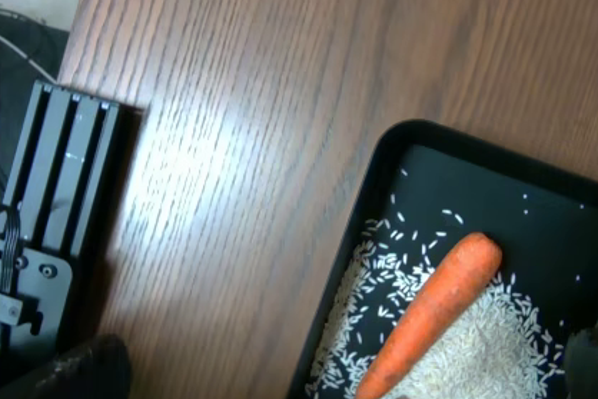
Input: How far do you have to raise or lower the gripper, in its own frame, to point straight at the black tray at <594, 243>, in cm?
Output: Down: 8.9 centimetres
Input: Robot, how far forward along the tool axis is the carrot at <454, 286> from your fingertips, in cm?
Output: 15.6 centimetres
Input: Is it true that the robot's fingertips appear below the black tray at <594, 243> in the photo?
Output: Yes
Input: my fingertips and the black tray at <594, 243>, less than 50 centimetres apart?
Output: Yes
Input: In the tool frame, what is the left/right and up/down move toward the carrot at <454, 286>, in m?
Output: Right: 0.064 metres / down: 0.102 metres
